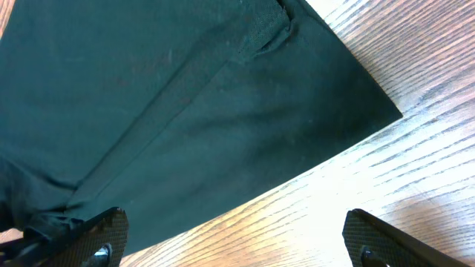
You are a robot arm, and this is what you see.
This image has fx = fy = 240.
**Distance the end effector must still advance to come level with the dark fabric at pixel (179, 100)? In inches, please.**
5.7 in

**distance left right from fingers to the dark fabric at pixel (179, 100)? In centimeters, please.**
left: 5.4 cm

